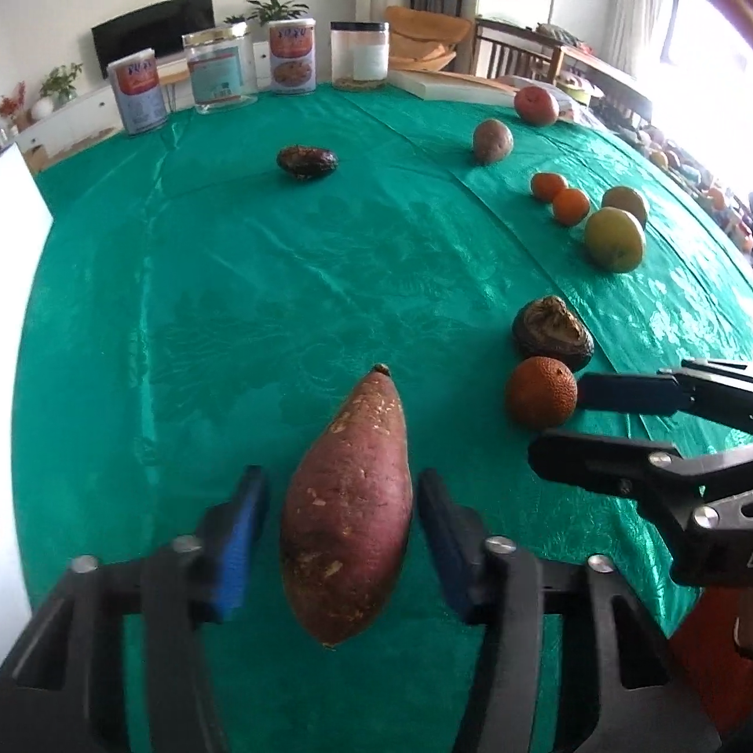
If a second camera were placed far out along the first camera's view direction, facing back at it, which object would it see as more distant, the long reddish-brown sweet potato @ column 345, row 521 or the dark wrinkled fruit @ column 303, row 163?
the long reddish-brown sweet potato
If the dark wrinkled fruit @ column 303, row 163 were exchanged with the brown fruit @ column 541, row 385, would the dark wrinkled fruit @ column 303, row 163 have to travel rightward in the camera's view?
yes
Which of the long reddish-brown sweet potato @ column 345, row 521 or the dark wrinkled fruit @ column 303, row 163 could the wrist camera touch with a shorter straight move?
the long reddish-brown sweet potato
Starting at the long reddish-brown sweet potato @ column 345, row 521 in the picture, which direction, right or left, leads horizontally to the brown fruit @ column 541, row 385?
right
